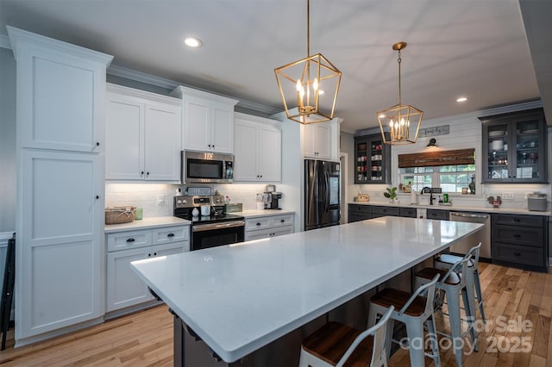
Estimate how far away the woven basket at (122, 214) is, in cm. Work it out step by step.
Endpoints: (104, 216), (135, 214)
True size ≈ 33.6 cm
Apparent size = √((135 - 104)² + (216 - 214)²) = 31 px
Focal length ≈ 260 px
Depth = focal length × true size / apparent size = 260 × 33.6 / 31 = 281.8 cm
